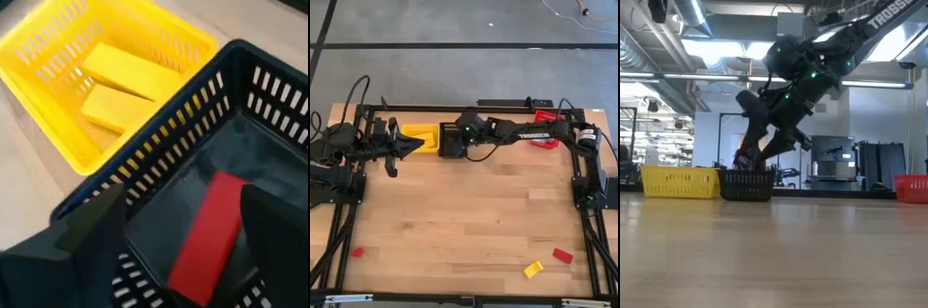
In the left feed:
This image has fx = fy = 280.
To bring the fingertips to the red block at <210, 226>, the gripper must move 21 mm to the right, 44 mm down and 42 mm forward.
